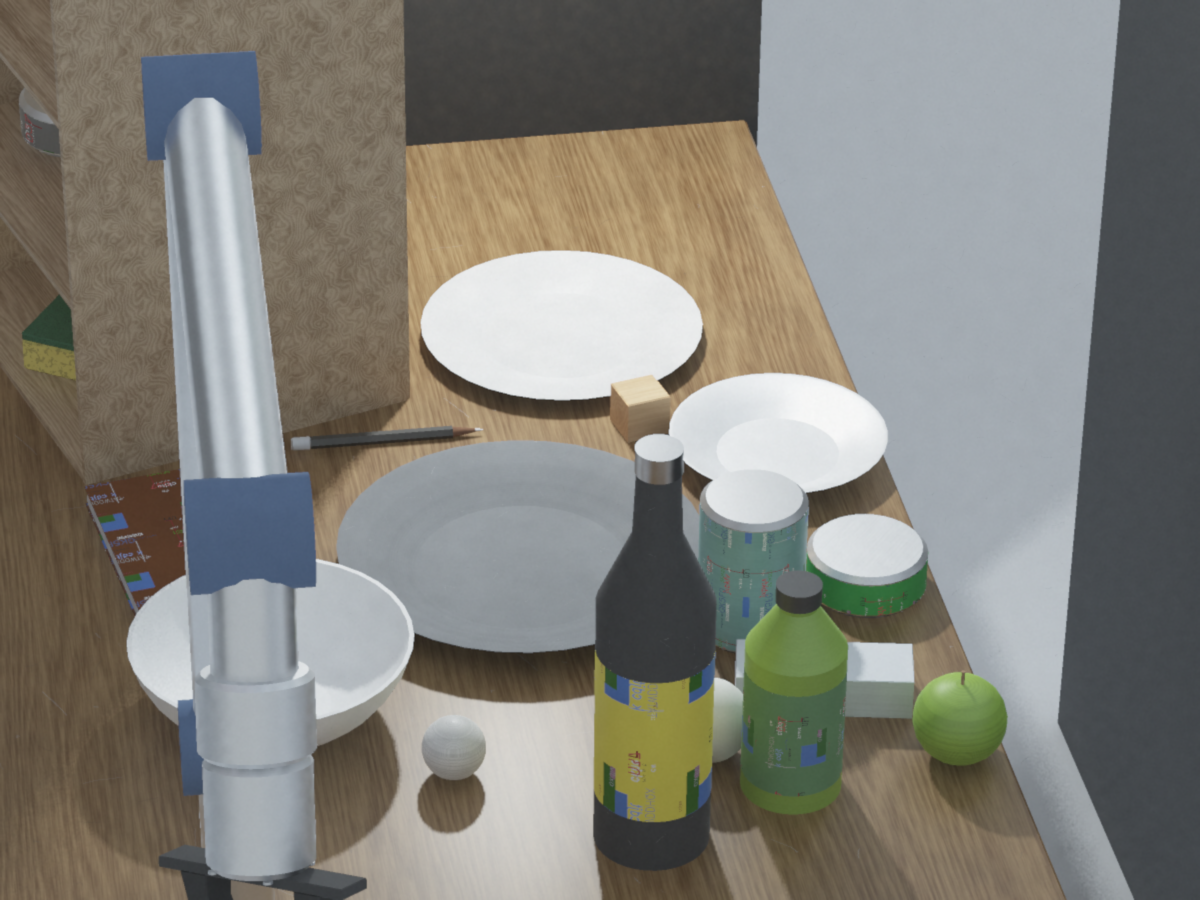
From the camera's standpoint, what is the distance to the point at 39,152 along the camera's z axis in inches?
126.17

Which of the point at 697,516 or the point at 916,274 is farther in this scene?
the point at 916,274

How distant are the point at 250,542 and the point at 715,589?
0.882 m

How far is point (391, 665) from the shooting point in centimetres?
287.0

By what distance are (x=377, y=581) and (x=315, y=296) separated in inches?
11.69

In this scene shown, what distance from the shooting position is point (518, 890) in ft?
8.941

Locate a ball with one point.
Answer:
[453,747]

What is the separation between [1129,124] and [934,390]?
0.924 m

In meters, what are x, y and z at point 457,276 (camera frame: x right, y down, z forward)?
(-0.111, -0.135, 3.324)

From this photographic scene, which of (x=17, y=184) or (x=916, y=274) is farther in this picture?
(x=916, y=274)

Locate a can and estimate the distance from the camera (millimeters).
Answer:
(868, 565), 2969 millimeters

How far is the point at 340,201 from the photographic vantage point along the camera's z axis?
121.31 inches

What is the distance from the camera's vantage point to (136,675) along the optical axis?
2.815 m

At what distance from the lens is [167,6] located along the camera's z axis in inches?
115.36

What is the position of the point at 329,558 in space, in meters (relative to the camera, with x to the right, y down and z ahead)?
(-0.192, 0.077, 3.030)

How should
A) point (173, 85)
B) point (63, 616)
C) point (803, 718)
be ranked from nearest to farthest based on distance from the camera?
point (173, 85)
point (803, 718)
point (63, 616)

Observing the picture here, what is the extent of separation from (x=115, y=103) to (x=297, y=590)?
360mm

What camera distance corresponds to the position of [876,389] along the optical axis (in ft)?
14.726

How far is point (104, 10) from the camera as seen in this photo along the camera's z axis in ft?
9.542
